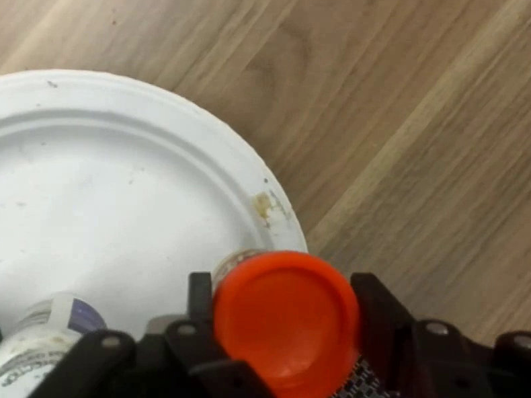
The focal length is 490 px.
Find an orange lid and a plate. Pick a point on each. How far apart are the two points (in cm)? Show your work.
Orange lid: pixel (285, 306), depth ≈ 15.4 cm
Plate: pixel (60, 182), depth ≈ 22.2 cm
Gap across the image ≈ 10.0 cm
Depth gap = 22.2 − 15.4 = 6.8 cm
Straight-line distance = √(gap across the image² + depth gap²) = √(10.0² + 6.8²) = 12.1 cm
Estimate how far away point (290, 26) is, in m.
0.228
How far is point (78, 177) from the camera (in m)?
0.223
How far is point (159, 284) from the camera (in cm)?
23.7
